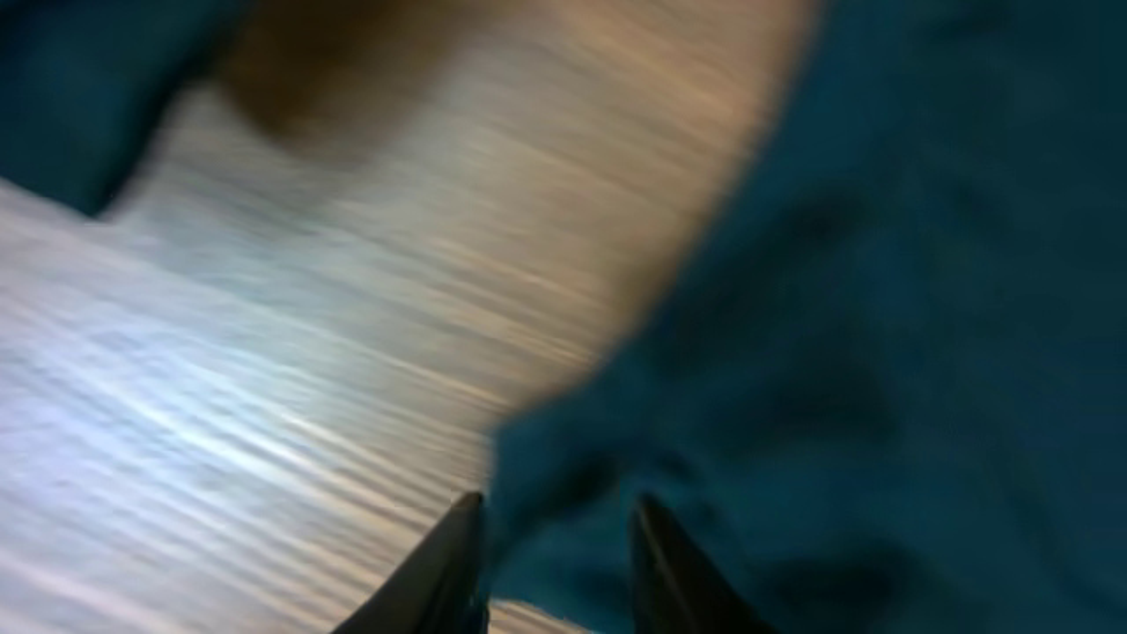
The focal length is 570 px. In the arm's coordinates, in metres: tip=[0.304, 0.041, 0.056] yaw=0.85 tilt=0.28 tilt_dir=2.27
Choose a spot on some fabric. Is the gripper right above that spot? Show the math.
Fabric: at (858, 398)
Spot straight below the gripper: (550, 394)
Error right in the picture ≈ 0.093 m
Error up in the picture ≈ -0.002 m
Picture right, in the arm's axes = (cos(yaw), sin(yaw)) = (cos(0.85), sin(0.85)) = (0.660, 0.751)
Picture up, in the arm's axes = (-sin(yaw), cos(yaw)) = (-0.751, 0.660)
Move = error right × picture right + error up × picture up = 0.093 × (0.660, 0.751) + (-0.002) × (-0.751, 0.660) = (0.063, 0.069) m
New position = tip + move = (0.304, 0.041) + (0.063, 0.069) = (0.367, 0.110) m
Length of the move = √(0.063² + 0.069²) = 0.093 m
Lined up (within 0.02 m)? 0.093 ≥ 0.02, so no
